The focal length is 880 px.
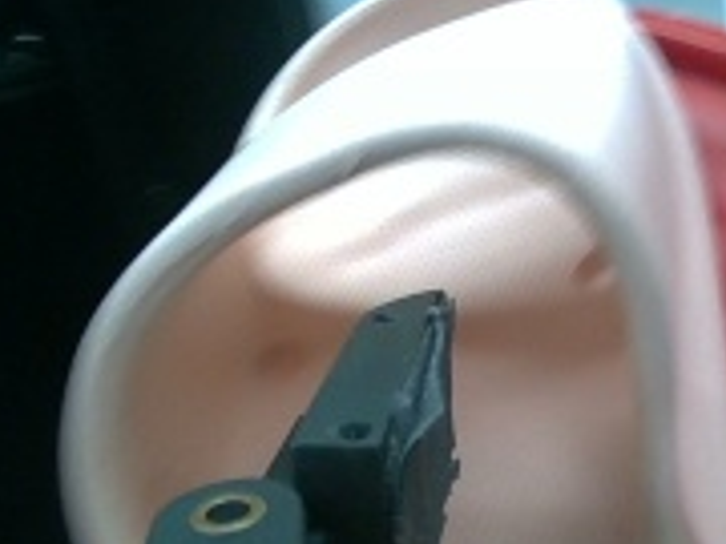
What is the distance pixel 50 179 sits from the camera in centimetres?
124.3

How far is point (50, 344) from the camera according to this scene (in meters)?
1.274

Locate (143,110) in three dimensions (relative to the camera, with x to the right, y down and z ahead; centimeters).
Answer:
(-29.5, -22.3, 132.2)

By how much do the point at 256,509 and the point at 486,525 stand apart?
73 mm

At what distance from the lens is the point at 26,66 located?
1.193m

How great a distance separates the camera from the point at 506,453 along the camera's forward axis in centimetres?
14.5

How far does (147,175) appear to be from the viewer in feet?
4.432

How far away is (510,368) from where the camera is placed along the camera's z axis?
15.8 cm

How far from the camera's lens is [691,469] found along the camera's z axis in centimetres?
11.1

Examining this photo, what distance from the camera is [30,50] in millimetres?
1194

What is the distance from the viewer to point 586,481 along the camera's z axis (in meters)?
0.133

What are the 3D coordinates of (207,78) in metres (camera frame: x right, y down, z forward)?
(-0.215, -0.280, 1.361)

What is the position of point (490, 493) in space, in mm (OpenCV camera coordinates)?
(20, 35, 138)
